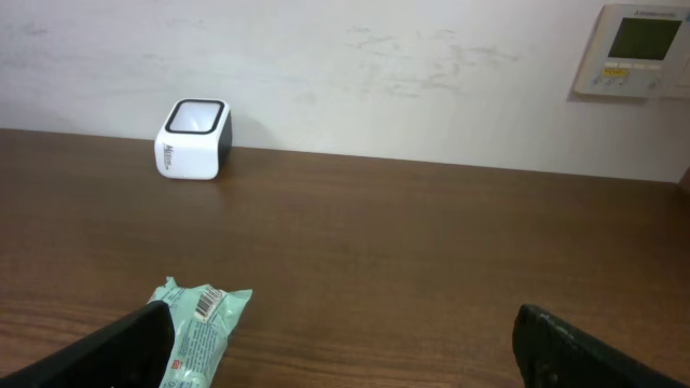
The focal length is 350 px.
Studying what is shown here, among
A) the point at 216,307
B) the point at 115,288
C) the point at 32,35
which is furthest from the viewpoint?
the point at 32,35

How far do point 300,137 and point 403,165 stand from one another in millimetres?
191

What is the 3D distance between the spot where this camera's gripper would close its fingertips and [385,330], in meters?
0.230

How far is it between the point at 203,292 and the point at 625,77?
0.657 meters

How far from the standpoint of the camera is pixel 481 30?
52.3cm

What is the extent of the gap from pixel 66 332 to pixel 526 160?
0.673 meters

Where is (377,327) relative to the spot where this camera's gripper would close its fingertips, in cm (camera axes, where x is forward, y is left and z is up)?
(21.3, -3.2, -8.4)

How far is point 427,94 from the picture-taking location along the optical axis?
0.577m

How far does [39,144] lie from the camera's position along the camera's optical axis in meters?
0.599

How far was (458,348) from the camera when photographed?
0.293 metres

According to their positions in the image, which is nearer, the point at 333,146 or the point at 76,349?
the point at 76,349

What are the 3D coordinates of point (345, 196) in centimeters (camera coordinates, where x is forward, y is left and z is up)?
(50.7, -0.5, -0.6)

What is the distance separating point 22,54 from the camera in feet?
1.938

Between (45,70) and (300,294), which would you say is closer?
(300,294)

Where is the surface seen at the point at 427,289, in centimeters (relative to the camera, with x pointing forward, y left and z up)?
(35.2, -8.6, -9.8)

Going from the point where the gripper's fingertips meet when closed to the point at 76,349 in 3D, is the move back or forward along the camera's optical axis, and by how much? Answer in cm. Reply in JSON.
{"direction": "back", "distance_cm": 2.9}

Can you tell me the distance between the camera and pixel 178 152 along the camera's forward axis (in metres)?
0.500

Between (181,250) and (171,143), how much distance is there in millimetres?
189

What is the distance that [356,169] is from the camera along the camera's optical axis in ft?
1.940

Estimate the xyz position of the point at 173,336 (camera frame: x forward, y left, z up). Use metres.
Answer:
(0.097, 0.047, -0.040)

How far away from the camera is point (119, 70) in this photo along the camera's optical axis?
0.592 m

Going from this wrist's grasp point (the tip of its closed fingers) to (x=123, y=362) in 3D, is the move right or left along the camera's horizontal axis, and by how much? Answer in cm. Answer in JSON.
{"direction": "left", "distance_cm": 4.7}

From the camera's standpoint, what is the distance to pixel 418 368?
0.903ft

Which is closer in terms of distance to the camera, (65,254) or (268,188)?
(65,254)

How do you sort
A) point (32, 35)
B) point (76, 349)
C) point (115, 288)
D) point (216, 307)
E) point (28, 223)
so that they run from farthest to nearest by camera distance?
point (32, 35), point (28, 223), point (115, 288), point (216, 307), point (76, 349)

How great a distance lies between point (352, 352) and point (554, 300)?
0.218m

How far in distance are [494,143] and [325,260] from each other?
39.9cm
